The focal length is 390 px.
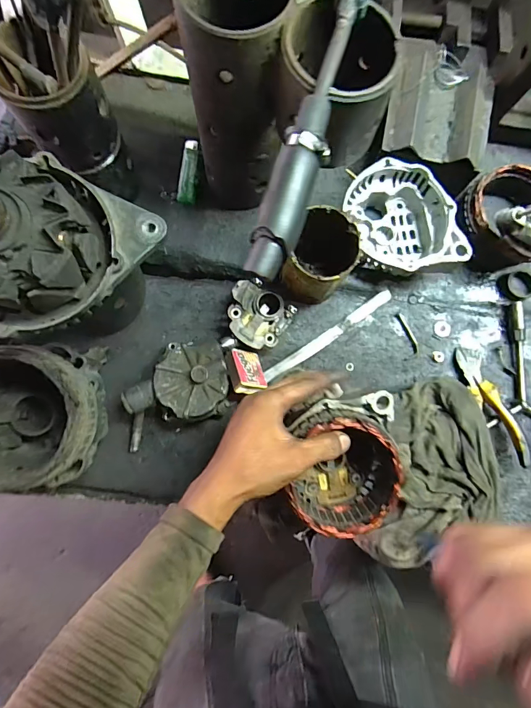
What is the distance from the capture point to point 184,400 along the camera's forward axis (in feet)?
1.407

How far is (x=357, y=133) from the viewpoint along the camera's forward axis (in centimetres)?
32.0

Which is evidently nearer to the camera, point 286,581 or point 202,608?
point 202,608

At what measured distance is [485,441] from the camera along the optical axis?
0.437m

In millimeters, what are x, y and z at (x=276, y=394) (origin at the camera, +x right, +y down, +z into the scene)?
(11, 38, 356)

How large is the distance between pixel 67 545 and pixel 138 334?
1.071m

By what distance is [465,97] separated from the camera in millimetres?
444

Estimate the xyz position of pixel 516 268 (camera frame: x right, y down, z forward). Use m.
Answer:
(0.335, -0.113, 0.503)

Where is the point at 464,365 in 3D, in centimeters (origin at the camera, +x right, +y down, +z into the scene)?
(25.3, 1.5, 47.7)

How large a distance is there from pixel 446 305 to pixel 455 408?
14.0 cm

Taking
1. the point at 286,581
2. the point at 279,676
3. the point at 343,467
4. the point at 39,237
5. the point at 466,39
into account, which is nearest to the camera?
the point at 39,237

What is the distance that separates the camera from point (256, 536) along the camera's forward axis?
46.04 inches

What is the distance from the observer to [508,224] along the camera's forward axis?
41.5cm

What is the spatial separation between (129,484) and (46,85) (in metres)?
0.402

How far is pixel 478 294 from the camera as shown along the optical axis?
19.75 inches

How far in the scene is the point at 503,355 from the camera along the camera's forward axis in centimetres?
49.7

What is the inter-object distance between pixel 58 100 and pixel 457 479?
536 millimetres

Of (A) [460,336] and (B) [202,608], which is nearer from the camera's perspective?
(A) [460,336]

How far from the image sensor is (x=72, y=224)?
30.1 centimetres

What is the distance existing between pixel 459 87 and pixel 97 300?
0.471m

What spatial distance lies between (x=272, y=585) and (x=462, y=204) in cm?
110.1

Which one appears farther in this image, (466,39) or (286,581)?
(286,581)

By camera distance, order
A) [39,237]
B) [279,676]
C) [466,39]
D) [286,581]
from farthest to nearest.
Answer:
[286,581]
[466,39]
[279,676]
[39,237]
